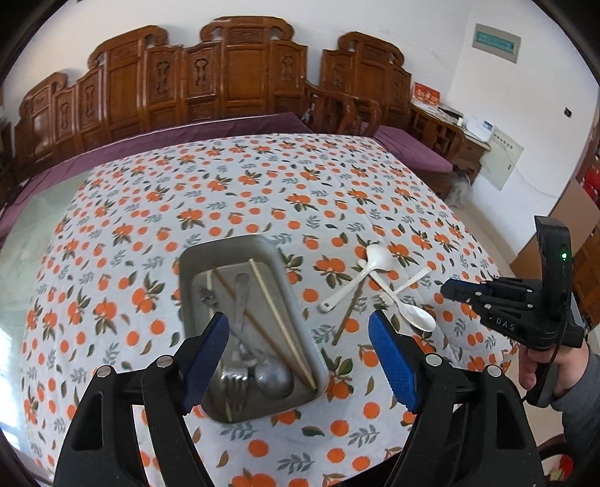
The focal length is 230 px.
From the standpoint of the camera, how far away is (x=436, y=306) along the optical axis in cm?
31.4

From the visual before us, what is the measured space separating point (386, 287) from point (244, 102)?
1.225 m

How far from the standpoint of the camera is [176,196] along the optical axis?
408mm

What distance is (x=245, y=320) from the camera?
0.267 meters

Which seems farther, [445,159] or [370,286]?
[445,159]

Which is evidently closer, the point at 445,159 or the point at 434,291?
the point at 434,291

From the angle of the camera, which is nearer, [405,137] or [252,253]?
[252,253]

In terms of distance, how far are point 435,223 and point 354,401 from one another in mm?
422

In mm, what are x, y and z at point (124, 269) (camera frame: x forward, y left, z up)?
(284, 273, -23)

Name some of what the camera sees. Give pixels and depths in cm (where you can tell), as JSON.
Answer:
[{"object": "bare glass strip", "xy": [30, 232]}, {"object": "brown chopstick", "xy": [349, 313], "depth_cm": 29.4}, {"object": "table", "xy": [263, 180], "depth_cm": 47.0}, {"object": "grey metal tray", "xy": [195, 262], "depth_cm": 27.8}, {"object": "metal spoon", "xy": [274, 378], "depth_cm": 21.7}, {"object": "fork", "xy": [231, 382], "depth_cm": 21.5}]

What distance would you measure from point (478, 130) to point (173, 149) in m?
1.987

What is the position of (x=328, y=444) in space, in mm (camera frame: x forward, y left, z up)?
(183, -31, -202)

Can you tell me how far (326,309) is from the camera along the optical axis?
287mm

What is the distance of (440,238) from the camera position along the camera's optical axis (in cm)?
42.9

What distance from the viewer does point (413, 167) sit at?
3.155ft

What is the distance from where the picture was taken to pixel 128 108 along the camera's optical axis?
80.5cm

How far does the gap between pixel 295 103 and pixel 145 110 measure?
86.4 centimetres

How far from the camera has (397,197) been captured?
1.649 ft
